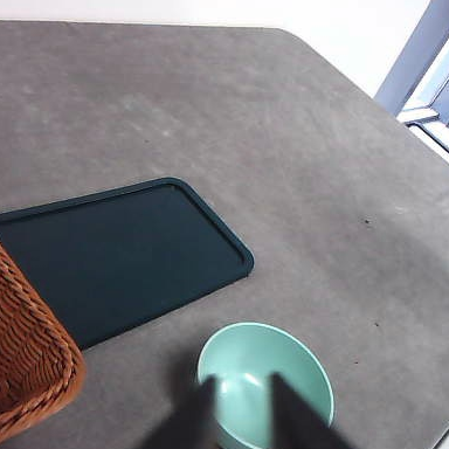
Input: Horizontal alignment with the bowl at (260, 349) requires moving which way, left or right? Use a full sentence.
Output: In this image, the bowl at (260, 349) sits on the gripper's right.
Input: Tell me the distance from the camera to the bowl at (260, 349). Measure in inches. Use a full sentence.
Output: The z-distance from the camera to the bowl at (260, 349) is 19.0 inches.
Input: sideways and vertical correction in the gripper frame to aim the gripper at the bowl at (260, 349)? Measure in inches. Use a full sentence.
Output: It's 0.5 inches to the right and 6.8 inches down in the gripper's frame.
